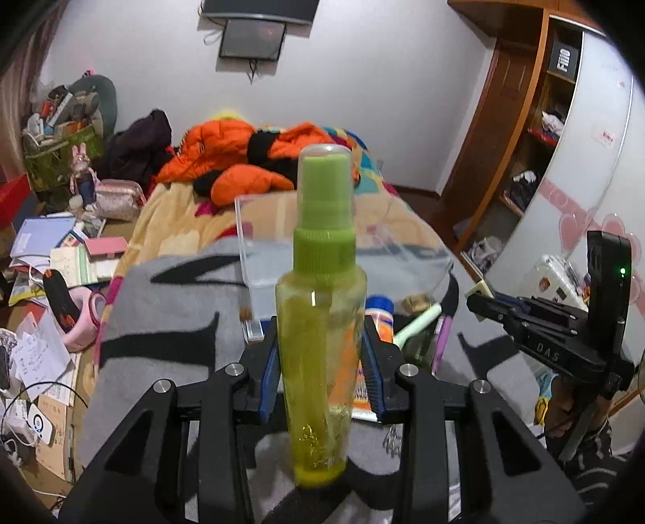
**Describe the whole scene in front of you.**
You are looking into a cluttered room, with a translucent bottle upright between your black gripper jaws. Behind it are a grey and black cloth, a clear plastic container, and orange and black fabric piled on colourful bedding. Papers and small items crowd the left side, while another gripper and a white wardrobe door with pink hearts are on the right.

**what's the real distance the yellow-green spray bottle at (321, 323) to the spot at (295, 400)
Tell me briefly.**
Roughly 4.1 cm in a straight line.

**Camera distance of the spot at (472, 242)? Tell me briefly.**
149.9 cm from the camera.

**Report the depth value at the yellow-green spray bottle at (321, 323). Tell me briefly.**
Roughly 8.1 cm.

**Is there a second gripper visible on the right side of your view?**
Yes, another black gripper is visible on the right.

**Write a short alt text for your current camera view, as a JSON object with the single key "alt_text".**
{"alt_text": "A translucent yellow-green bottle between black gripper jaws, with a cluttered bedroom behind it."}

